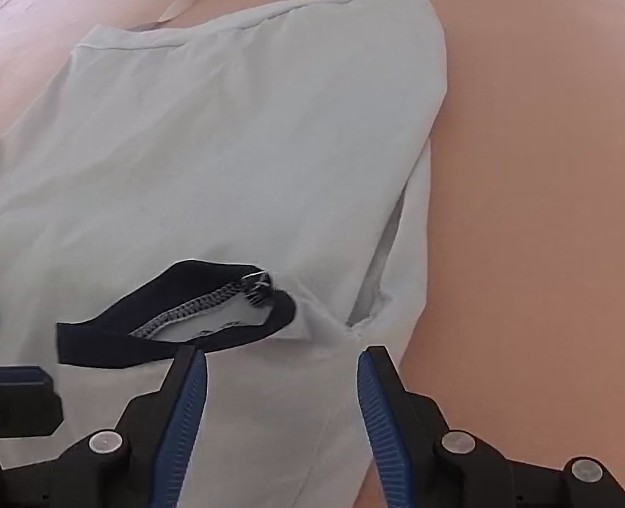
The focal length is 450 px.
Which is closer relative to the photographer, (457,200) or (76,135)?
(457,200)

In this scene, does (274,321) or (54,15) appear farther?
(54,15)

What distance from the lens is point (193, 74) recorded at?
314 millimetres

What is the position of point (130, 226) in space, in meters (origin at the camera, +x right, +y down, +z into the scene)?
(-0.094, -0.014, 0.216)

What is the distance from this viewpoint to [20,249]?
22.2 centimetres

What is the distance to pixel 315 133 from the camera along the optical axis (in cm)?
23.3

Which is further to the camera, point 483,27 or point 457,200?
point 483,27

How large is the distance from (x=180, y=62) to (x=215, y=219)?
203 mm

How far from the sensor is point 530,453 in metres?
0.145

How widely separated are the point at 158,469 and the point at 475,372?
0.444ft

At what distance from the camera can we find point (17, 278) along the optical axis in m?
0.209

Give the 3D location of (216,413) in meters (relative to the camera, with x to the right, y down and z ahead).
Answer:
(-0.034, 0.058, 0.151)

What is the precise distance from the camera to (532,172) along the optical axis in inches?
8.84

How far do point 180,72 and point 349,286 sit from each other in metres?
0.253

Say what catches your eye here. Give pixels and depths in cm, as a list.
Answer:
- pink bed sheet (576,173): 22.0 cm
- light grey T-shirt (215,144): 25.0 cm

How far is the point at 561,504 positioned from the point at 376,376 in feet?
0.180

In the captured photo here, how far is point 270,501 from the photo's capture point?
13.6cm

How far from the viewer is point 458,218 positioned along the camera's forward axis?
215 mm
